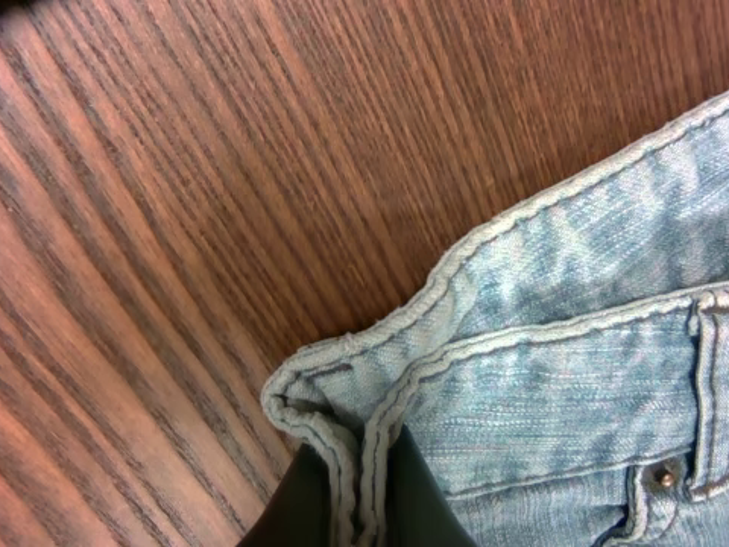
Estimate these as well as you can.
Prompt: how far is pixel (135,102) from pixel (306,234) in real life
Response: 3.3 cm

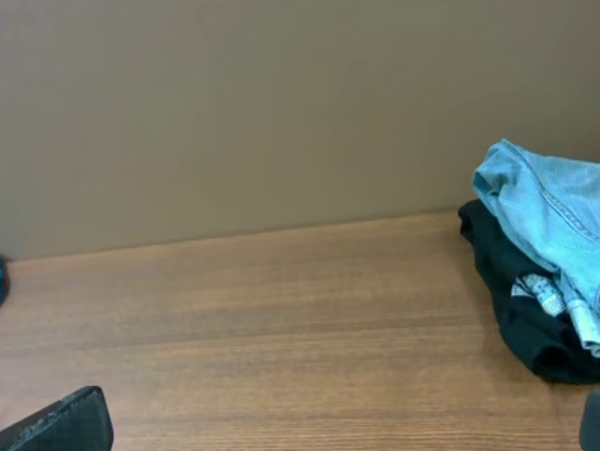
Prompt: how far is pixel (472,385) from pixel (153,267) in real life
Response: 44.4 cm

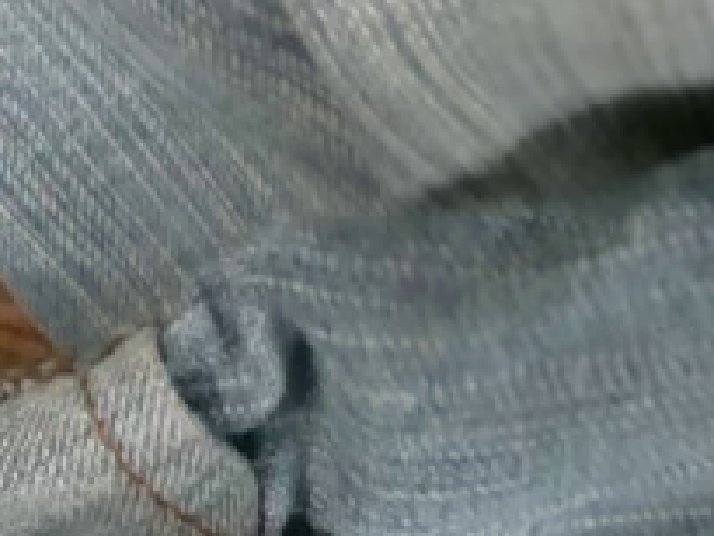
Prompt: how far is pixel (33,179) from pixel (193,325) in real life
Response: 2.3 cm

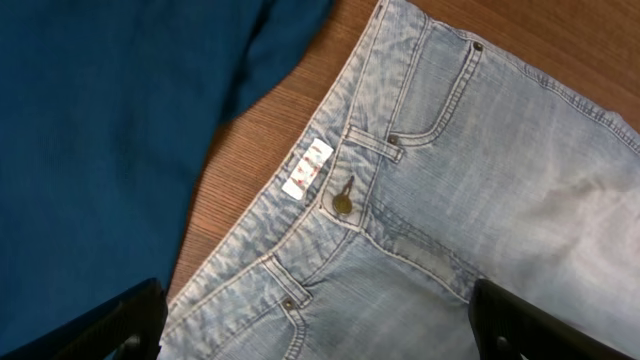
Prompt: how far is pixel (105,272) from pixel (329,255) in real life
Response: 17.3 cm

